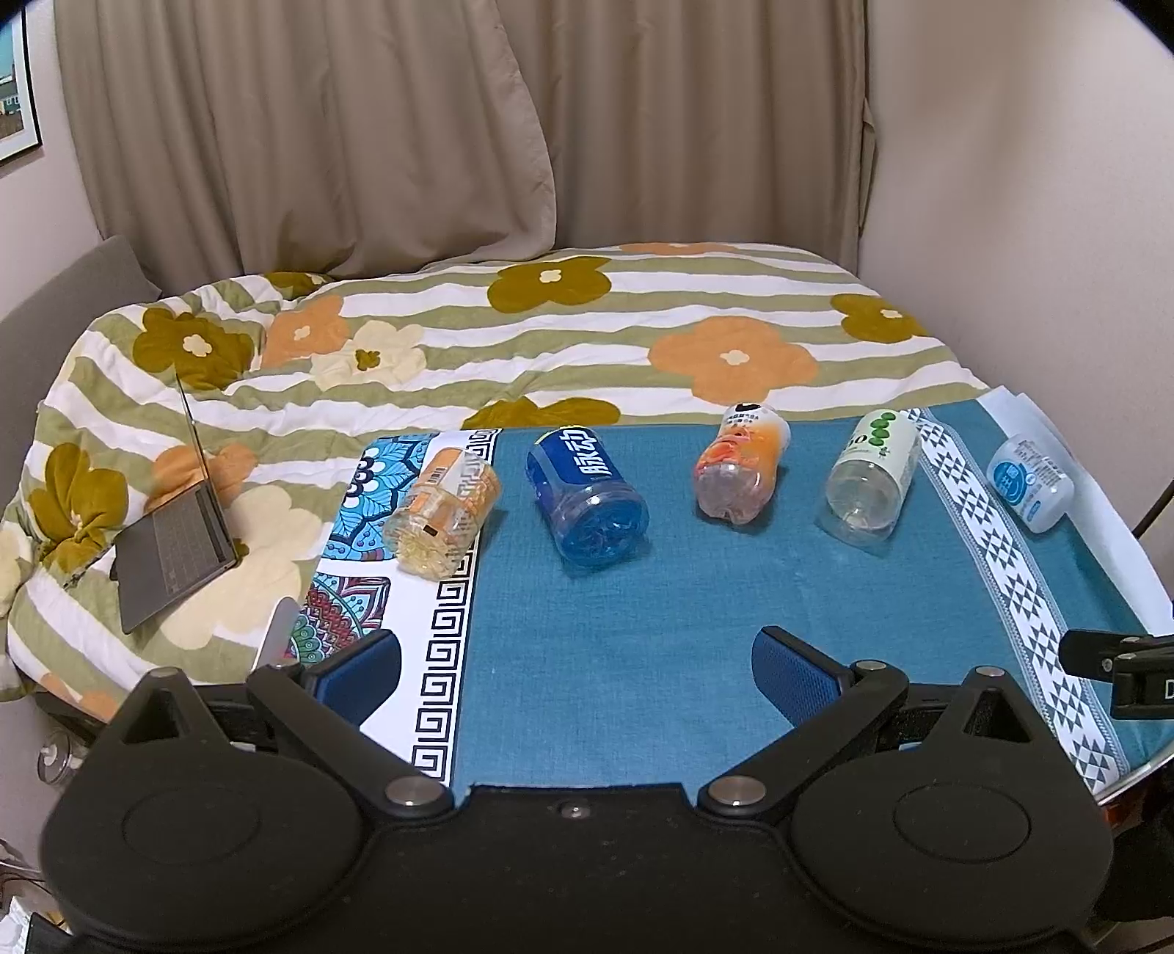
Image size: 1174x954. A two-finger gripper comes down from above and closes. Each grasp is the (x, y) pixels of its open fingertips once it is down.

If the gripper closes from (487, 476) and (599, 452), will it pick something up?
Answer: No

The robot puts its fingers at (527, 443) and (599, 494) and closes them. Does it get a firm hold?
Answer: No

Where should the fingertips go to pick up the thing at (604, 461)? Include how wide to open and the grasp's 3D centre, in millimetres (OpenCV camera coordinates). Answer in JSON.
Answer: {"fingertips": [[519, 521], [635, 478]], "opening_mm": 90, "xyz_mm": [2, -7, 386]}

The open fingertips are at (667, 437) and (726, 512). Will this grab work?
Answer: No

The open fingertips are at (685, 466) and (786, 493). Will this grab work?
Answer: Yes

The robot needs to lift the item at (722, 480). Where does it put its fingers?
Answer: [[712, 431], [774, 503]]

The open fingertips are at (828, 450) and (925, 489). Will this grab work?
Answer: Yes

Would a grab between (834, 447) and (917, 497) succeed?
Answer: Yes

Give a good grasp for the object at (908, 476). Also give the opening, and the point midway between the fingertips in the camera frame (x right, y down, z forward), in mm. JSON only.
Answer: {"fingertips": [[833, 448], [919, 490]], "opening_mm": 80, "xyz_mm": [238, -32, 385]}

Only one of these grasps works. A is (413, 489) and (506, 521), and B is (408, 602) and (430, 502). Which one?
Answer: A

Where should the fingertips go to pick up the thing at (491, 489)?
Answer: [[371, 533], [475, 565]]

